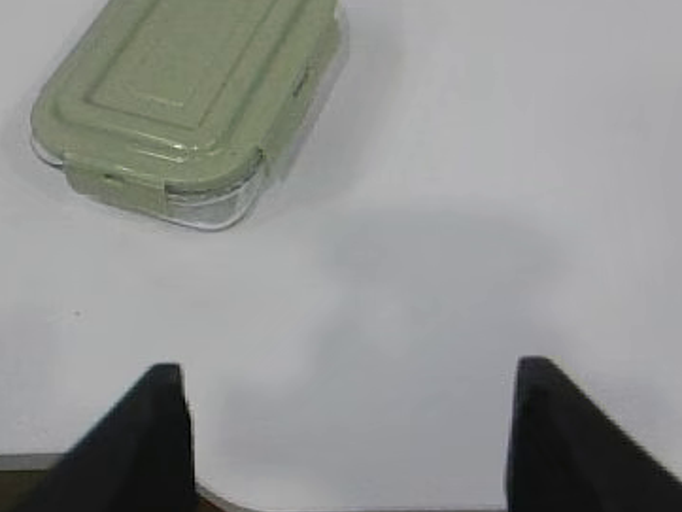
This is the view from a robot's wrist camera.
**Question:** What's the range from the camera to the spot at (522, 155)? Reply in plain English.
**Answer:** About 434mm from the camera.

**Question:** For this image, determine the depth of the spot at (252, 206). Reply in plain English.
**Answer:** Estimated at 426mm.

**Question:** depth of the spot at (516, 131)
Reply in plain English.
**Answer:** 442mm.

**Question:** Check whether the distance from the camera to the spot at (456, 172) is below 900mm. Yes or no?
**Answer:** yes

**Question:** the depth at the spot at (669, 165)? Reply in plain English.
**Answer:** It's 427mm away.

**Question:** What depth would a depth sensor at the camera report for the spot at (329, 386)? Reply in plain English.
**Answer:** Looks like 374mm.

